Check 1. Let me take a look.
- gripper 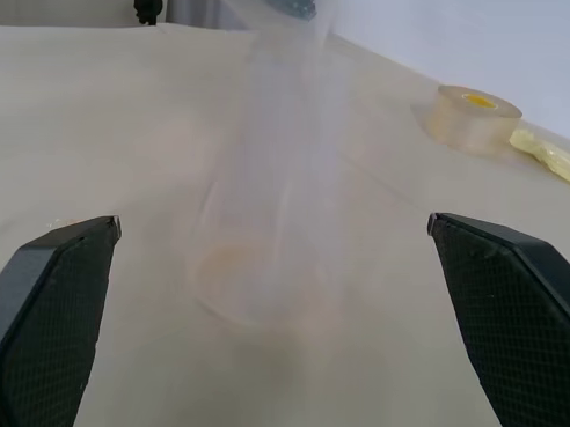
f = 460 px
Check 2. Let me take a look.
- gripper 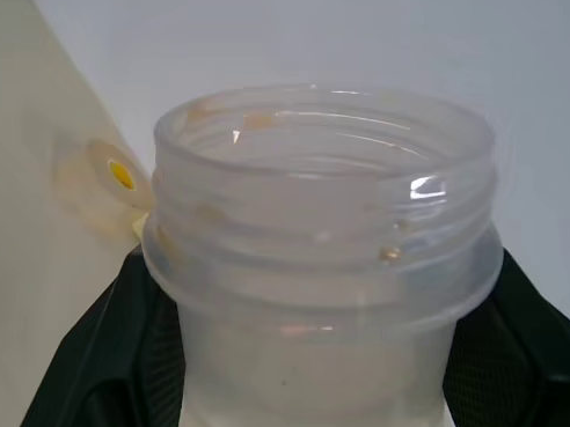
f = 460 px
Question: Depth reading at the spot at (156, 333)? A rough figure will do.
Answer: 6cm

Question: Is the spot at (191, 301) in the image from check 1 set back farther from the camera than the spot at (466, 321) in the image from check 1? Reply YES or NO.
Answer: YES

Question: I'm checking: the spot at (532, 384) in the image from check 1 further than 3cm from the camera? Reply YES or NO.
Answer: YES

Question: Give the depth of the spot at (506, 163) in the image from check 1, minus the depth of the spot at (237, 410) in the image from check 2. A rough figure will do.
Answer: 43cm

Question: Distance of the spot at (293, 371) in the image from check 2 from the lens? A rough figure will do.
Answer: 7cm

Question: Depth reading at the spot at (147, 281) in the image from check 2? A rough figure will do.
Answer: 7cm

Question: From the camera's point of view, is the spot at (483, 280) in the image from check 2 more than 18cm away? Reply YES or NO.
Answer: NO

